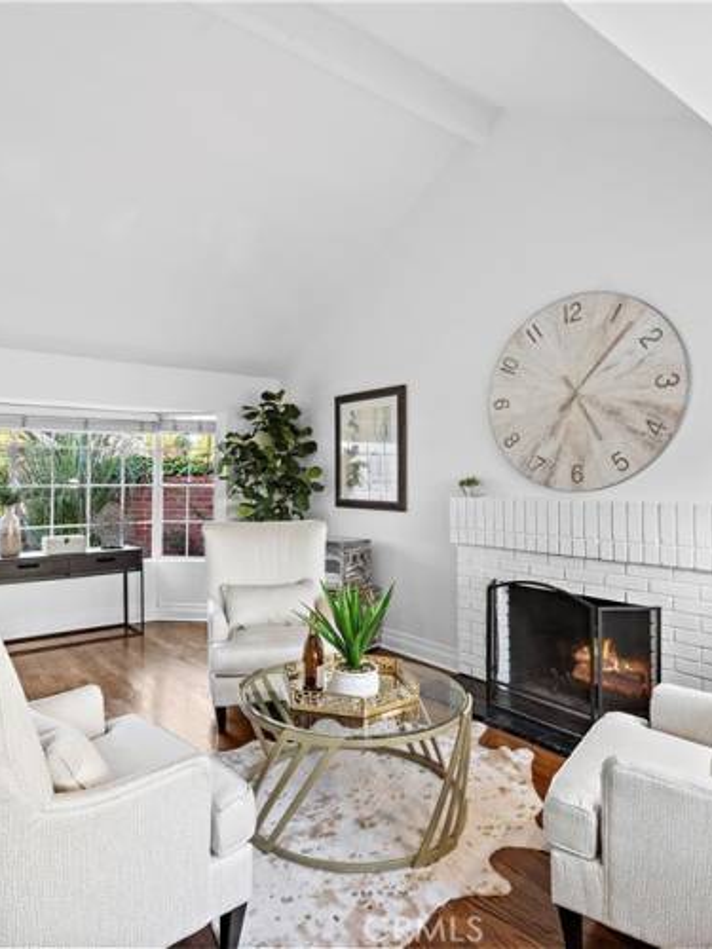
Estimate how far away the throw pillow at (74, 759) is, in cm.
150.8
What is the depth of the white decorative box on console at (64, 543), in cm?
499.4
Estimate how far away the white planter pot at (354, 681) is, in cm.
225.8
